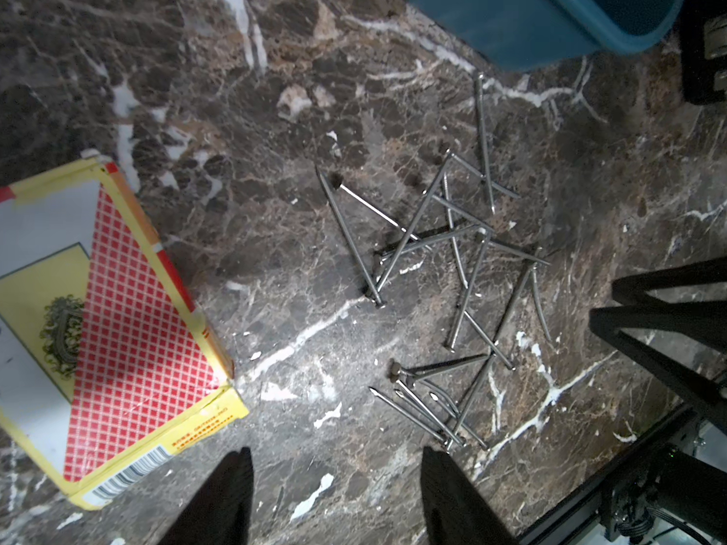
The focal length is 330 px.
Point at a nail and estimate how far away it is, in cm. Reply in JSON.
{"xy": [325, 185], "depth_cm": 15.9}
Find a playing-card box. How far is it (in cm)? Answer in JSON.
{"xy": [32, 282], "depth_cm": 10.3}
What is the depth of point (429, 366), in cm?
21.1
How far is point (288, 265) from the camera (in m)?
0.159
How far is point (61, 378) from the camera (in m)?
0.110
